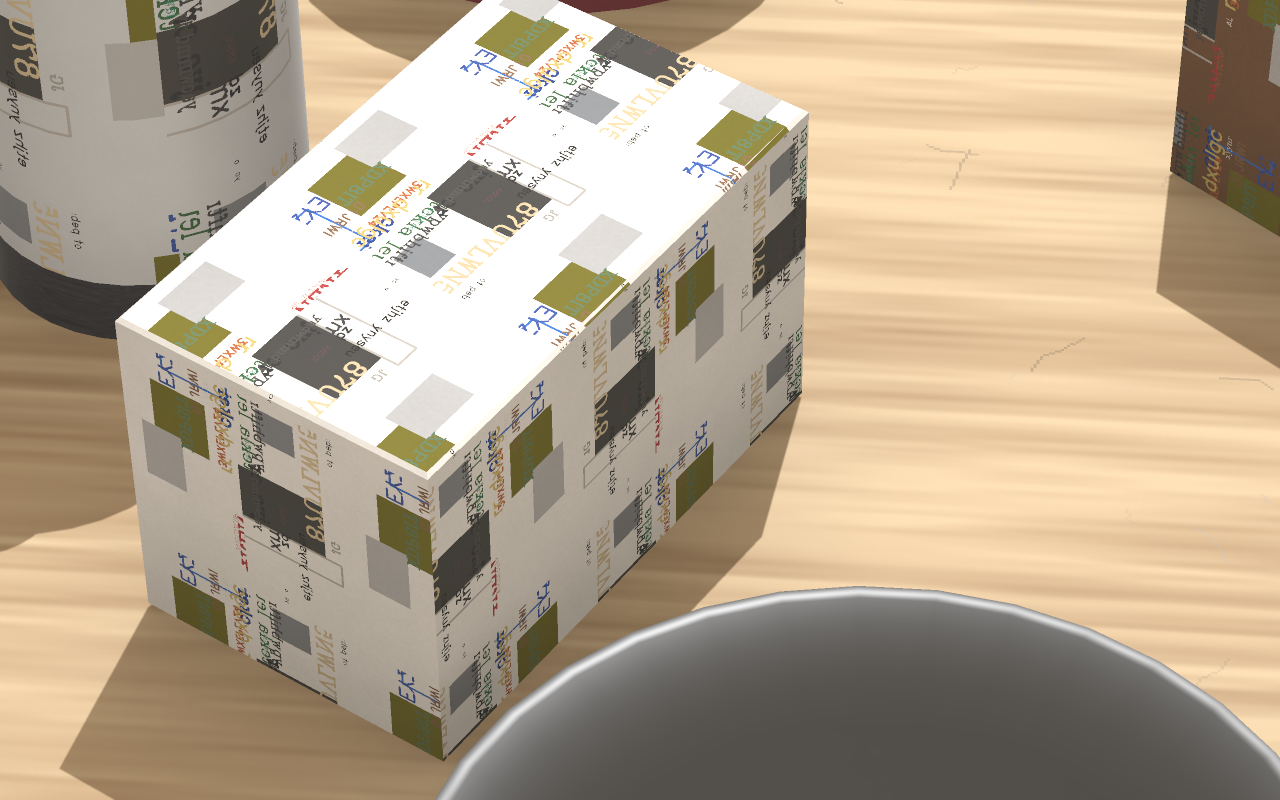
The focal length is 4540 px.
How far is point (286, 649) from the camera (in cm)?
82.9
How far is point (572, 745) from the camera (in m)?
0.800
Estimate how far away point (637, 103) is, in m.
0.838
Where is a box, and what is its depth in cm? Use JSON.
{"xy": [467, 362], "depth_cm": 78.9}
